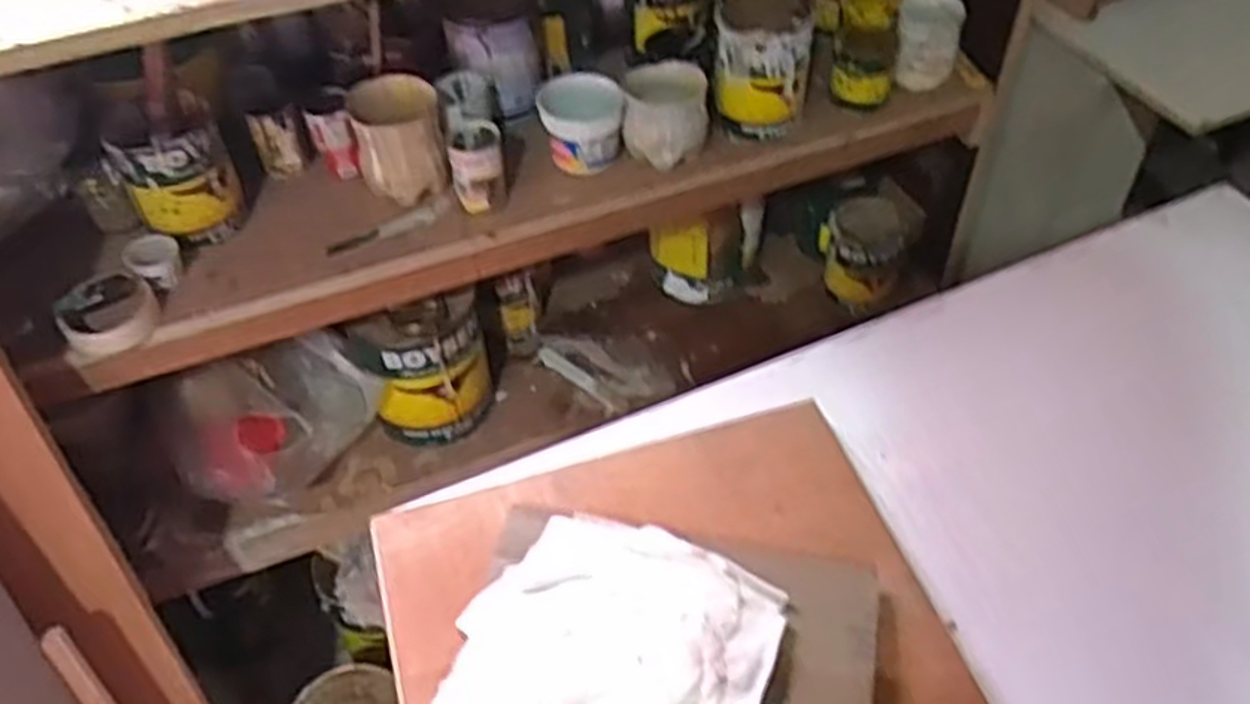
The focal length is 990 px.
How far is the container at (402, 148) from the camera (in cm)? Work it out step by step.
Edge pixels: (385, 73), (416, 204)
Actual span ≈ 14.4 cm
Span in pixels = √((416 − 385)² + (204 − 73)²) = 135 px
Distance = focal length × actual span ÷ span in pixels = 990 × 14.4 ÷ 135 = 105.6 cm
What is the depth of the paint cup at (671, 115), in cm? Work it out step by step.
Edge pixels: (666, 60), (666, 170)
Actual span ≈ 12.2 cm
Span in pixels = 170 − 60 = 110 px
Distance = focal length × actual span ÷ span in pixels = 990 × 12.2 ÷ 110 = 109.8 cm
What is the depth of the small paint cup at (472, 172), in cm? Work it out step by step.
Edge pixels: (472, 119), (480, 213)
Actual span ≈ 10.1 cm
Span in pixels = √((480 − 472)² + (213 − 119)²) = 94 px
Distance = focal length × actual span ÷ span in pixels = 990 × 10.1 ÷ 94 = 106.4 cm
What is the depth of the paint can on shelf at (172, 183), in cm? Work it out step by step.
Edge pixels: (102, 141), (241, 218)
Actual span ≈ 16.6 cm
Span in pixels = √((241 − 102)² + (218 − 141)²) = 159 px
Distance = focal length × actual span ÷ span in pixels = 990 × 16.6 ÷ 159 = 103.4 cm
